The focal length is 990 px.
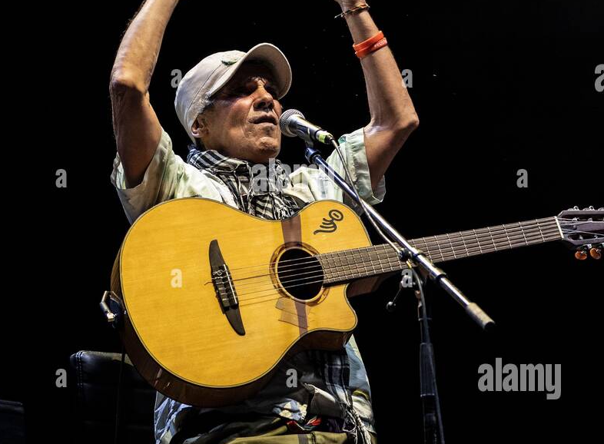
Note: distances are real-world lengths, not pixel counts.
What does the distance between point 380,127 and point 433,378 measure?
1.17m

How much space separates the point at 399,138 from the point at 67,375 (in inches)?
58.4

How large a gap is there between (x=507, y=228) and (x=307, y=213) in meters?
0.61

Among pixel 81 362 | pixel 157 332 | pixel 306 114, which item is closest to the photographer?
pixel 157 332

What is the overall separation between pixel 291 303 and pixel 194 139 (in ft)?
2.68

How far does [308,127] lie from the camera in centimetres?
301

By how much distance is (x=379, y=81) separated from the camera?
332 centimetres

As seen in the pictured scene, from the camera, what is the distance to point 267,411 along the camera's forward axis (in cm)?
283

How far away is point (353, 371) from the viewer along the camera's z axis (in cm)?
307

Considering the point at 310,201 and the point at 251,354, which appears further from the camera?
the point at 310,201

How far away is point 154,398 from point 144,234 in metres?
0.72

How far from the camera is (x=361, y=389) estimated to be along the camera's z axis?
3050mm

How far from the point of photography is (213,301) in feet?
9.14

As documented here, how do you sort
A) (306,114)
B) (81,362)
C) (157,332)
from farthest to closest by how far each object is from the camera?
(306,114)
(81,362)
(157,332)

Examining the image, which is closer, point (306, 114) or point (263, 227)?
point (263, 227)

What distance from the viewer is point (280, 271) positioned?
291 cm

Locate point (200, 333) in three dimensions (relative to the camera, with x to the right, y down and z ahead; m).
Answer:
(-0.28, 0.31, 2.74)

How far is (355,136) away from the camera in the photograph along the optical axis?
338cm

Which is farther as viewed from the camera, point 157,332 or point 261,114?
point 261,114

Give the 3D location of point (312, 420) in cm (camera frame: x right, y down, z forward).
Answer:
(3, 57, 285)

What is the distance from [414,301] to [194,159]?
105 centimetres

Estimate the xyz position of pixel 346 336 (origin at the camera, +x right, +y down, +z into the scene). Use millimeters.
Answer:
(129, 334, 2908)

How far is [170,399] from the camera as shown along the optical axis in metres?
2.93
